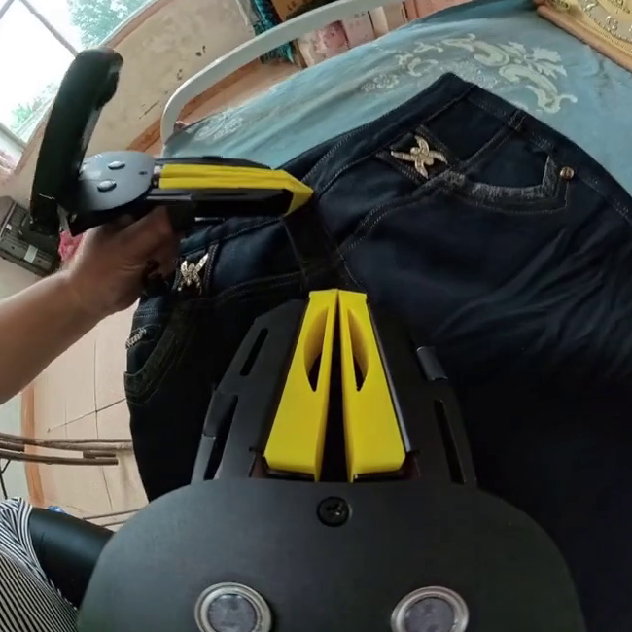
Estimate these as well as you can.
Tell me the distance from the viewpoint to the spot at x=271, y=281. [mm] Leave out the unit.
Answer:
218
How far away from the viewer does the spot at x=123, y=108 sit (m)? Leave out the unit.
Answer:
1.519
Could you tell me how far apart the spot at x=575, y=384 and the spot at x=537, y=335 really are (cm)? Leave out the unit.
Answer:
3.8
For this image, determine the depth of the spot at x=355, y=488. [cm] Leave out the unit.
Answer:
5.0
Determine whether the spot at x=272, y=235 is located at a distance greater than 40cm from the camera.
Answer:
nope
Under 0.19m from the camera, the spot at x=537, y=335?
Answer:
yep
